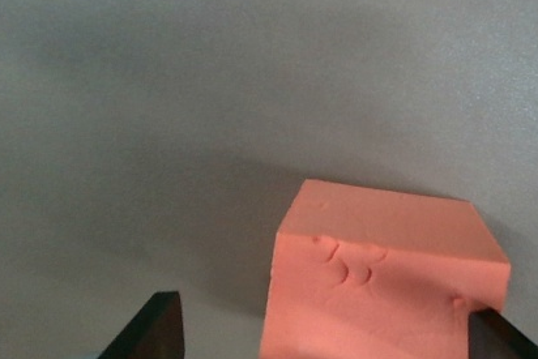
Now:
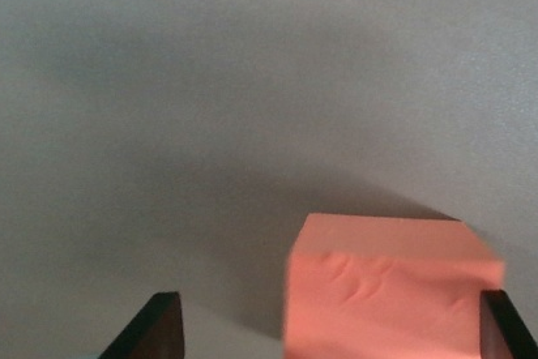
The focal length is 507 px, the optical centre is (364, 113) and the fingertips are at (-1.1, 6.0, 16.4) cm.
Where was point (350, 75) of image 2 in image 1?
[358, 46]
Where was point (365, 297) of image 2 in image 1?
[353, 290]
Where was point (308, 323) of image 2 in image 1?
[289, 320]
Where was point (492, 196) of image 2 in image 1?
[504, 175]
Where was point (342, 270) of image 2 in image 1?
[331, 257]
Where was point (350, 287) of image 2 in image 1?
[338, 277]
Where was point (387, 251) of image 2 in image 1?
[383, 237]
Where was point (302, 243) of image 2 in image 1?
[293, 220]
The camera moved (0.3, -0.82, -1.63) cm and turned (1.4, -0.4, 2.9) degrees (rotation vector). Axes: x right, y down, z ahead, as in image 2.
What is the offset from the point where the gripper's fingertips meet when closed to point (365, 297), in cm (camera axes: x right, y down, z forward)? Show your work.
In image 1: (353, 290)
Lens distortion: small
Corrected for the turn = (353, 290) rotated by (-1.4, 0.4, -2.9) degrees = (366, 304)
Shift in y = 304 - 297 = 7 px, too small to triangulate
Depth by eye ≈ 14.5 cm
Right of the camera = (x - centre x) · depth / focal length = (365 - 364) · 14.5 / 507 = 0.0 cm
Down from the camera = (y - centre y) · depth / focal length = (297 - 113) · 14.5 / 507 = 5.3 cm
From the fingertips = (right, down, depth) - fingertips = (0.0, 5.3, 14.5) - (-1.1, 6.0, 16.4) = (1.1, -0.7, -1.9) cm
Between the fingers? yes
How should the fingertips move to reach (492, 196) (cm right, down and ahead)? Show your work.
In image 1: (504, 175)
Lens distortion: small
Corrected for the turn = (504, 175) rotated by (-1.4, 0.4, -2.9) degrees = (512, 180)
Shift in x = 512 - 492 = 20 px
Pixels from centre = 512 - 364 = 148 px
Depth = (focal length · move right - pixels from centre · move ahead) / shift = (507 · 0.3 - 148 · (-1.63)) / 20 = (152.1 - (-241.24)) / 20 = 393.34 / 20 = 19.7 cm
Right of the camera = (x - centre x) · depth / focal length = (492 - 364) · 19.7 / 507 = 5.0 cm
Down from the camera = (y - centre y) · depth / focal length = (196 - 113) · 19.7 / 507 = 3.2 cm
From the fingertips = (right, down, depth) - fingertips = (5.0, 3.2, 19.7) - (-1.1, 6.0, 16.4) = (6.1, -2.8, 3.3) cm
Between the fingers? no
